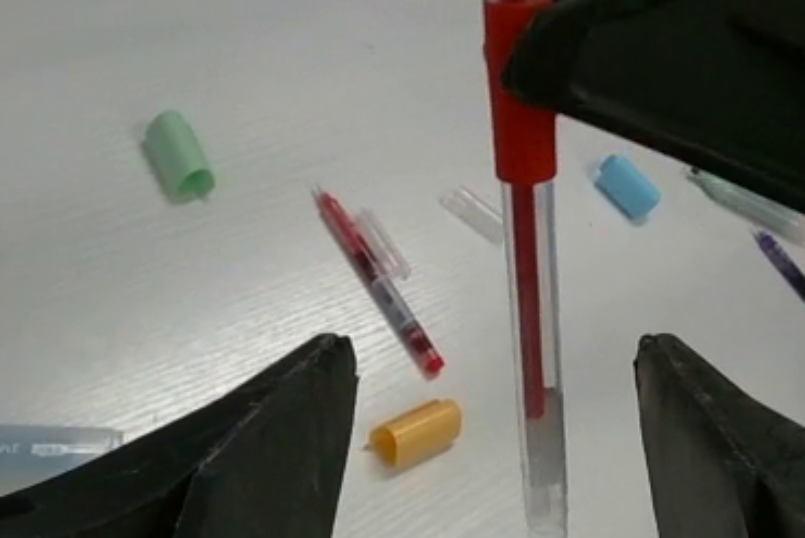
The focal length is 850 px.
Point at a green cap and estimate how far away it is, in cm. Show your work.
Position in the image: (168, 144)
Edges: (157, 118), (197, 197)
Size in the image = √((197 - 157)² + (197 - 118)²) = 89 px
Real size ≈ 4.4 cm
Distance = focal length × real size / size in the image = 850 × 4.4 / 89 = 42.0 cm
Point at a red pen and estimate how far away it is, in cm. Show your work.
Position in the image: (342, 227)
Edges: (317, 188), (436, 373)
Size in the image = √((436 - 317)² + (373 - 188)²) = 220 px
Real size ≈ 12.0 cm
Distance = focal length × real size / size in the image = 850 × 12.0 / 220 = 46.4 cm
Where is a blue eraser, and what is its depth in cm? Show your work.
Position in the image: (623, 184)
Edges: (602, 163), (650, 211)
Size in the image = √((650 - 602)² + (211 - 163)²) = 68 px
Real size ≈ 4.4 cm
Distance = focal length × real size / size in the image = 850 × 4.4 / 68 = 55.0 cm
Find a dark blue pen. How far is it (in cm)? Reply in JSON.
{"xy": [769, 245], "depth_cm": 60.2}
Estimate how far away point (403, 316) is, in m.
0.44
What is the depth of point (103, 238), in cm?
40.1
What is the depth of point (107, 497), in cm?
7.7
